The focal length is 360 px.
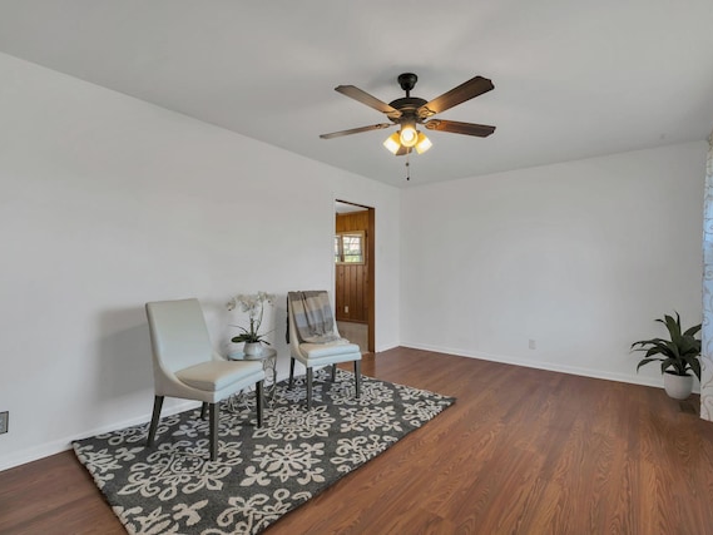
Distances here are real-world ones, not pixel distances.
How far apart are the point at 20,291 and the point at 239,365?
4.68ft

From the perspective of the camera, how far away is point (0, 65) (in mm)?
2258

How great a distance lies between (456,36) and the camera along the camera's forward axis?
1.92 m

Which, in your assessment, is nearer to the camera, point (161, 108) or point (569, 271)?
point (161, 108)

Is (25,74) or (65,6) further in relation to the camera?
(25,74)

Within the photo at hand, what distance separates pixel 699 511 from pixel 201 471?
2704 millimetres

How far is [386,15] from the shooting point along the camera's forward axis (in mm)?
1776

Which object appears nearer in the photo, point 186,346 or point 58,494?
point 58,494

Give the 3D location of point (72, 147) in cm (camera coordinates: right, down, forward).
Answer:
(-197, -83, 253)

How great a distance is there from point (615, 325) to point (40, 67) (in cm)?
548

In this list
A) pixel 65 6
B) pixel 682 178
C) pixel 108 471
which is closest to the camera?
pixel 65 6

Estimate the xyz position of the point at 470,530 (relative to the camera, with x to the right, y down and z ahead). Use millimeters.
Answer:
(543, 1247, 1664)

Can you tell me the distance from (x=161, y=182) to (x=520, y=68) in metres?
2.80

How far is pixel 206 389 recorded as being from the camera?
2285mm

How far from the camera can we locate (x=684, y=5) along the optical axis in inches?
64.6

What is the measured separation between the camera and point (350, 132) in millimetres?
2538

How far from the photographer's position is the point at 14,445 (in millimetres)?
2281

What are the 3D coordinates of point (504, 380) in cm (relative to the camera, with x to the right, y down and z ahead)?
(163, 124, 384)

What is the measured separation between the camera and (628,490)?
6.34ft

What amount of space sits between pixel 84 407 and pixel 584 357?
476 centimetres

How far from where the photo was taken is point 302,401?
320 centimetres

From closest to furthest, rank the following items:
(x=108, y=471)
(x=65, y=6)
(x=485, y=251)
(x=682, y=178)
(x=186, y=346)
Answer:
(x=65, y=6)
(x=108, y=471)
(x=186, y=346)
(x=682, y=178)
(x=485, y=251)

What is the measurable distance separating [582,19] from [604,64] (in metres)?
0.55
